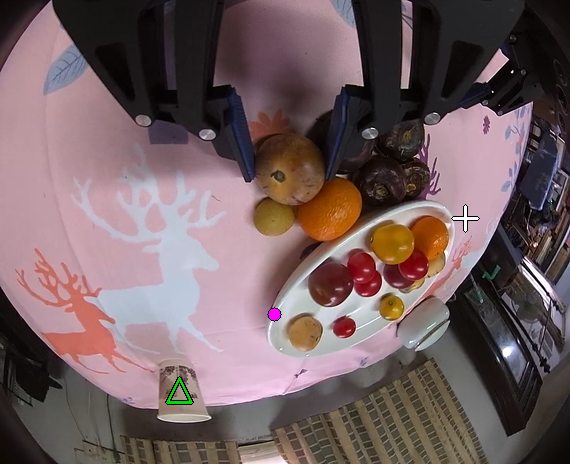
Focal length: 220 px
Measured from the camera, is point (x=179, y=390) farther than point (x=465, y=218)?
no
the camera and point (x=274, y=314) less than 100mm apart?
no
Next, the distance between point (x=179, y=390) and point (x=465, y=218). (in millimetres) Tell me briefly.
roughly 488mm
